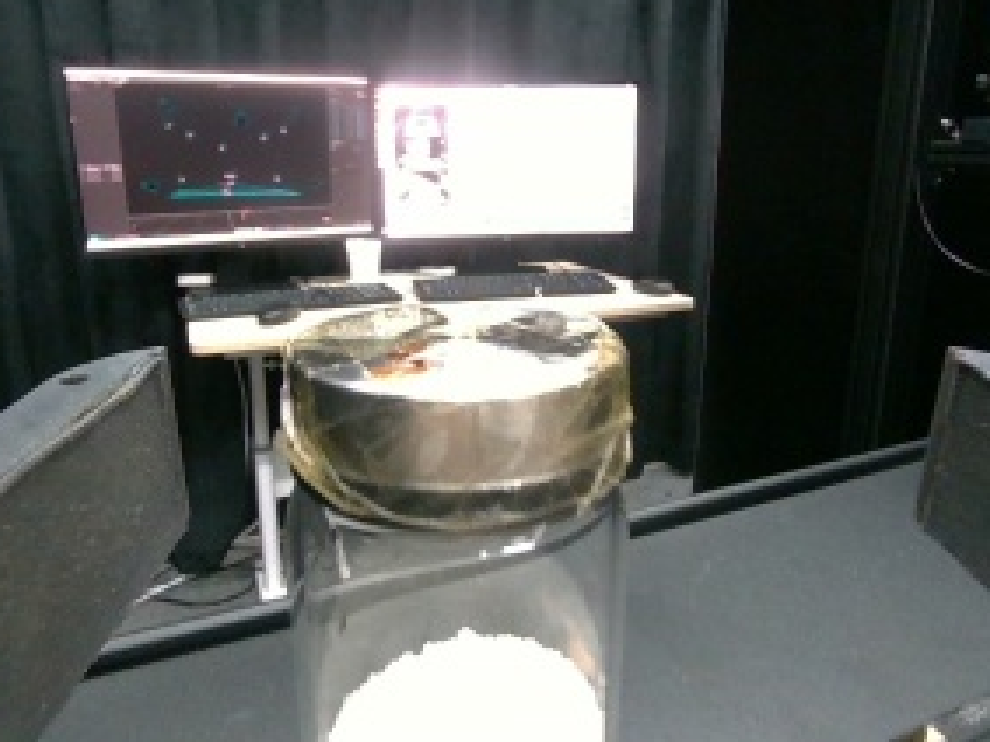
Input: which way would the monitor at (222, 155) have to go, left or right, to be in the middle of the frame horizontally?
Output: Right.
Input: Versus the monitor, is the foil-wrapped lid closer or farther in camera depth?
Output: Closer.
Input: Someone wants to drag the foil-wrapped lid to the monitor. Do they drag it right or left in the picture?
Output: Left.
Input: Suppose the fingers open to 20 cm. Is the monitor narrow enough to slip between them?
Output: No.
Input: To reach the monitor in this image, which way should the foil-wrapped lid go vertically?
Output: Up.
